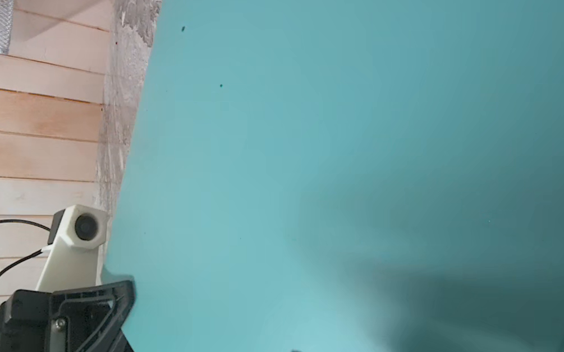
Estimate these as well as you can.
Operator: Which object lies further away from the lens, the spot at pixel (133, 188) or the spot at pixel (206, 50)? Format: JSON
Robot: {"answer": "spot at pixel (133, 188)"}
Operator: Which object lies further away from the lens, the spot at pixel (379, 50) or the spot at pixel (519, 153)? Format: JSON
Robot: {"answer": "spot at pixel (379, 50)"}
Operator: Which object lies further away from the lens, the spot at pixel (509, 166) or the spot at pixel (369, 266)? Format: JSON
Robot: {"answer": "spot at pixel (369, 266)"}
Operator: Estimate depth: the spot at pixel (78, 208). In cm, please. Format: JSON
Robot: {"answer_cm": 29}
